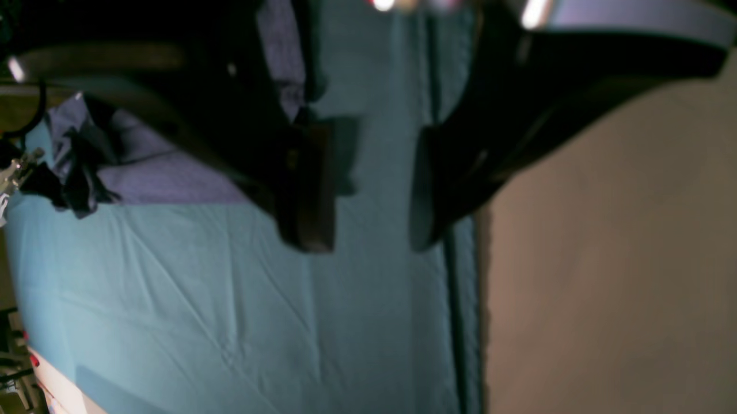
Question: Which one's nearer, the point at x=705, y=235 or the point at x=190, y=166? Reply in plain English.
Answer: The nearer one is the point at x=705, y=235.

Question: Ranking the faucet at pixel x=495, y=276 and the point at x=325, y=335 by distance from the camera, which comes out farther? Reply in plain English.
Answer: I can't answer that: there isn't a faucet in the photo.

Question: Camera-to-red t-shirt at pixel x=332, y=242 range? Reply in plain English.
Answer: I can't find the red t-shirt in this picture.

Question: Give a pixel on the T-shirt, and its distance along the optical axis in centimetres.
Answer: x=167, y=178, 41.5 centimeters

